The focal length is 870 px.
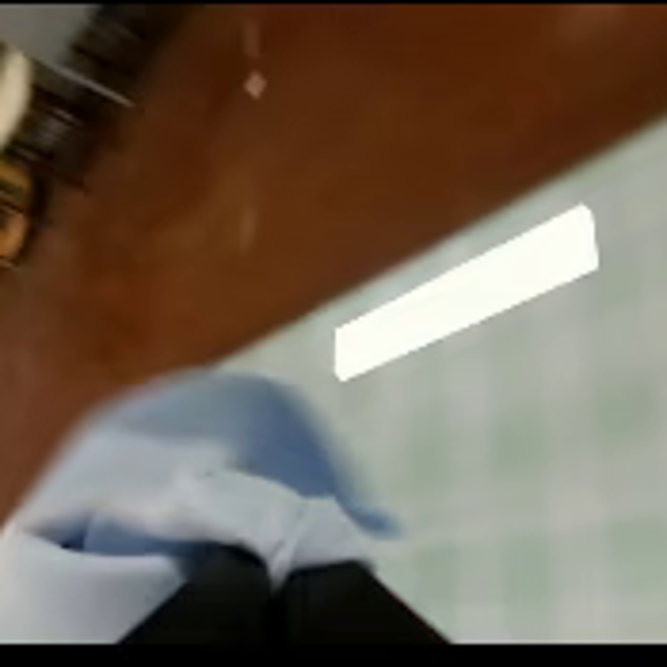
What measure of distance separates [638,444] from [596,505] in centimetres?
4.0

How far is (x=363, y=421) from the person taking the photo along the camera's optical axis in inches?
24.60

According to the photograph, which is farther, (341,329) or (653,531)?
(341,329)

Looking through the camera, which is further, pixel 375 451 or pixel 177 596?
pixel 375 451

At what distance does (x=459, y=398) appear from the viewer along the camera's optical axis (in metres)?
0.559

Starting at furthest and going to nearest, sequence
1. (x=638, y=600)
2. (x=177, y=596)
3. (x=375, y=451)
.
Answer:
(x=375, y=451), (x=638, y=600), (x=177, y=596)

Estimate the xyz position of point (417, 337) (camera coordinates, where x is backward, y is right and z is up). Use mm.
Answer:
(-599, 57, -3)

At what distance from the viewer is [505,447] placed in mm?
524

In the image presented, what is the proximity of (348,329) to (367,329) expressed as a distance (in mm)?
21

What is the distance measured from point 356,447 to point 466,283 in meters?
0.144

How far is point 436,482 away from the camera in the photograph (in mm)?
559

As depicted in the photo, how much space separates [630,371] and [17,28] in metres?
3.834

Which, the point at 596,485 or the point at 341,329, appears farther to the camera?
the point at 341,329

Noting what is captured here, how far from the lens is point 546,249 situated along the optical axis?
0.538m

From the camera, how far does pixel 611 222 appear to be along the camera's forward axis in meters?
0.502

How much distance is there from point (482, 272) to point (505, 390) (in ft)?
0.267

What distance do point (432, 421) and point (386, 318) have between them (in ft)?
0.304

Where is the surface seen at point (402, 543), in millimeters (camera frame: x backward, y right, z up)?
(-571, 45, -137)

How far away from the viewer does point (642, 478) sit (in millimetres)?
456

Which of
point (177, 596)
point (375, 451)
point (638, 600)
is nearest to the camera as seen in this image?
point (177, 596)

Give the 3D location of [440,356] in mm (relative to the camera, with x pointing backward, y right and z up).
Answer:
(-577, 69, -15)

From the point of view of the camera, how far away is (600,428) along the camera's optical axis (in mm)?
480

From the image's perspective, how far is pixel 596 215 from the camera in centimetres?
51.3
